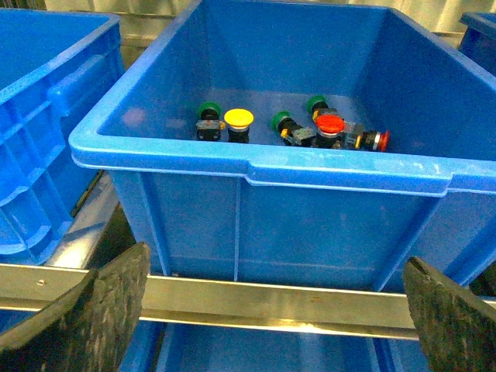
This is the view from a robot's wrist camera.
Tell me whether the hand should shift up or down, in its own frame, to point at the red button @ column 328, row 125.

Go down.

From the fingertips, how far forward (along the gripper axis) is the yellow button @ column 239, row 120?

Close to 34.2 centimetres.

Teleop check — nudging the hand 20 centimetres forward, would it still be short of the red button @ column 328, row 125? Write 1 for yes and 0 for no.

1

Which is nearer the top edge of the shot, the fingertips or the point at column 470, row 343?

The fingertips are closer to the top edge than the point at column 470, row 343.

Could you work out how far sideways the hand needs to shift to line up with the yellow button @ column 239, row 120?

1.8 centimetres to the left or so.

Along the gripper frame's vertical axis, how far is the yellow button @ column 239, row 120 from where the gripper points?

It's 6.3 centimetres down in the gripper's frame.

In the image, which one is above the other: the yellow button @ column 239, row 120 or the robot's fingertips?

The yellow button @ column 239, row 120 appears above the robot's fingertips in the image.

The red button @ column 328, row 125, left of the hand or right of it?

Right.

